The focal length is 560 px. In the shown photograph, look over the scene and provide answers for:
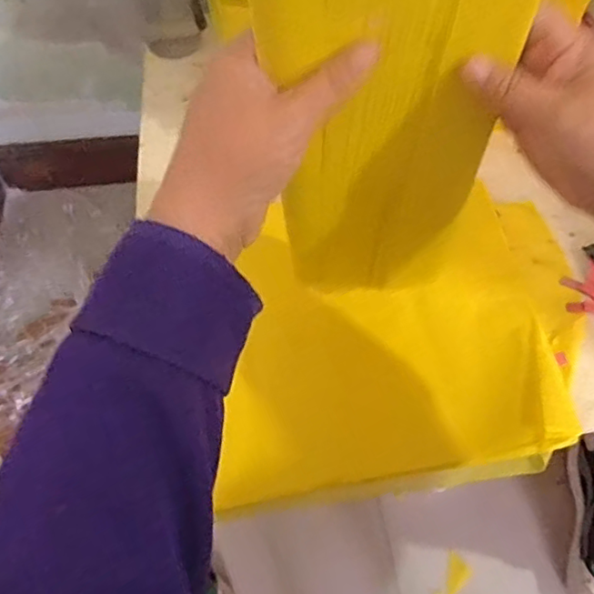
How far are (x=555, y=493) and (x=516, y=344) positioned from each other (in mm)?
482

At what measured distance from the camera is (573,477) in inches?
33.53

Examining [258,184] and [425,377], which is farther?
[425,377]

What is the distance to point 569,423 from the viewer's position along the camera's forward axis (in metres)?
0.456

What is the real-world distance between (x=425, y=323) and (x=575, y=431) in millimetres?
146

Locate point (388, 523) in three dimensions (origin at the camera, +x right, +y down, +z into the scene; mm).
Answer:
(133, 310, 837)

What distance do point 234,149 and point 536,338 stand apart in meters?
0.364

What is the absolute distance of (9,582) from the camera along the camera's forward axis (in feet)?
0.707

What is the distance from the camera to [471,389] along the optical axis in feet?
1.554

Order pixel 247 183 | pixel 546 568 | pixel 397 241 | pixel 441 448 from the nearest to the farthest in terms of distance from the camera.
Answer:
pixel 247 183 < pixel 397 241 < pixel 441 448 < pixel 546 568

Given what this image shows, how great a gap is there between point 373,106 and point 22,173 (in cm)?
100.6

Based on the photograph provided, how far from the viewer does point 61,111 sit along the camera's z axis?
0.994m

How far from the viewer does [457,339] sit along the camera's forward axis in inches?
19.56

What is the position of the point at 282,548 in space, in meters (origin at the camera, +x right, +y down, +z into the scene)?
(-0.014, 0.327, 0.816)

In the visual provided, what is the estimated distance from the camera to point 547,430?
0.447m

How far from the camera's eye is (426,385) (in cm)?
48.0

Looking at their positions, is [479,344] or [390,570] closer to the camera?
[479,344]

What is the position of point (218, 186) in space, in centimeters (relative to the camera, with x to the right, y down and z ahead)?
(-3.2, -4.6, 23.1)

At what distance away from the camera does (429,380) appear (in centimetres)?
48.2

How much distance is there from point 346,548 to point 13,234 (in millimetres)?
779

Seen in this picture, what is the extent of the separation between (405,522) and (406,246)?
0.548 meters

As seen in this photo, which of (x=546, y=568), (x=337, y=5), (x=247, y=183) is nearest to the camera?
(x=337, y=5)

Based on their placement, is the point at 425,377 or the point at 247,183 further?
the point at 425,377
